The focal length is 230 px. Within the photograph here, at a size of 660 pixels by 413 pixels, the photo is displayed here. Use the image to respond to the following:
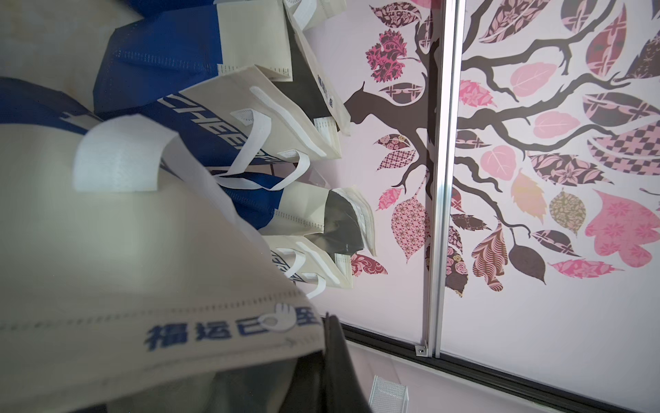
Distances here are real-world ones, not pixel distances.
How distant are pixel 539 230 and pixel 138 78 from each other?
68.0cm

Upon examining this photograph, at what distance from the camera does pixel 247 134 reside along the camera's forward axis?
268mm

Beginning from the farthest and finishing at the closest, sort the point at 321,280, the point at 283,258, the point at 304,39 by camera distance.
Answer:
the point at 321,280
the point at 283,258
the point at 304,39

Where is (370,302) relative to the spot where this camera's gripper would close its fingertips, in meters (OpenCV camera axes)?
(0.147, 0.246, 0.611)

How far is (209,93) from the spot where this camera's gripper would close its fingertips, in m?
0.200

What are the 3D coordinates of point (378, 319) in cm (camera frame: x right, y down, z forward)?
(17.6, 34.9, 71.6)

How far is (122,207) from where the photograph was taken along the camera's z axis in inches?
3.55

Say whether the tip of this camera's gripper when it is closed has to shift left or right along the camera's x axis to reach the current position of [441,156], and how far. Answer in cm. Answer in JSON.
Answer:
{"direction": "right", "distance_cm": 23.6}

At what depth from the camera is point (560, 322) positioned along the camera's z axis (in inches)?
19.82

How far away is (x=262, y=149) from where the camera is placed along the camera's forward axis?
298mm

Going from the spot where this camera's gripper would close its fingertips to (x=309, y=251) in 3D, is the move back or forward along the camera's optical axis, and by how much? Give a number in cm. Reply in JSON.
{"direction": "forward", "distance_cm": 22.3}

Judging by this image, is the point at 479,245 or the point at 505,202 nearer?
the point at 505,202

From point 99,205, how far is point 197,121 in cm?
18.2

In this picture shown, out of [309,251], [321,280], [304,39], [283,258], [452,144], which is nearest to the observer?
[304,39]

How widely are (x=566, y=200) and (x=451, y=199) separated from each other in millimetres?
190

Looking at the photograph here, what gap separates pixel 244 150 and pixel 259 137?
2.1 centimetres

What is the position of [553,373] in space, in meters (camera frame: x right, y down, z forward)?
(0.549, 0.388, 0.550)

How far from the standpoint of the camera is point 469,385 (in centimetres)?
59.5

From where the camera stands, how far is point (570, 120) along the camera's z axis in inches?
15.19

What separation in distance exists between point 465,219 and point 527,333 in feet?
0.995

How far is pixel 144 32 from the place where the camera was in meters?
0.246

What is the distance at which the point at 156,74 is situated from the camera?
0.230 m

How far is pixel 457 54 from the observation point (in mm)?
392

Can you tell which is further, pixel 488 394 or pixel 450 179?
pixel 488 394

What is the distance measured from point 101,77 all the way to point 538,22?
0.614 metres

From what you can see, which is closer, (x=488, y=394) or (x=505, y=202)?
(x=505, y=202)

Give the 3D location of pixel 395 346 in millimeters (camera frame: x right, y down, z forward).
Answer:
(219, 411, 688)
